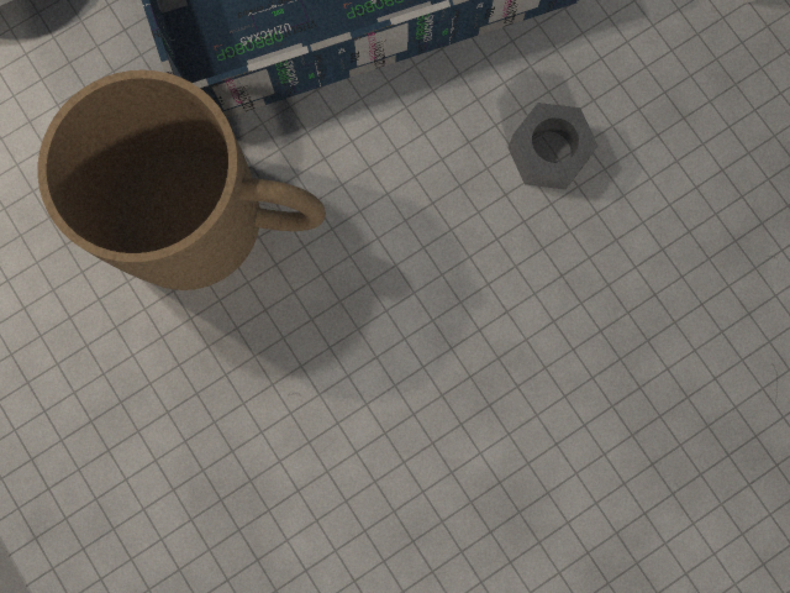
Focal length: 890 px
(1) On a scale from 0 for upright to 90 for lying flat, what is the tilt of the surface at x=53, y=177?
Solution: Approximately 0°.
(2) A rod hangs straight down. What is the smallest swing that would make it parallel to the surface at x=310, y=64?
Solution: Approximately 0°.
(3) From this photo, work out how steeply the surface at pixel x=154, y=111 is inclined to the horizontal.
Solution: Approximately 88°.
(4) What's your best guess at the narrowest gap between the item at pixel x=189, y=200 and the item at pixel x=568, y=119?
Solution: Approximately 10.8cm.
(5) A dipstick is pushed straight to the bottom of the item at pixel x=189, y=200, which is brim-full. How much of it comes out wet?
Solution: Approximately 8.7cm.
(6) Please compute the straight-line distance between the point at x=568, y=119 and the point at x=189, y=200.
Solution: Approximately 20.3cm.
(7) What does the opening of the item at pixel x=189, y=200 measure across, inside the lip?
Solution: Approximately 7.8cm.
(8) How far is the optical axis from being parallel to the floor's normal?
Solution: Approximately 9°.
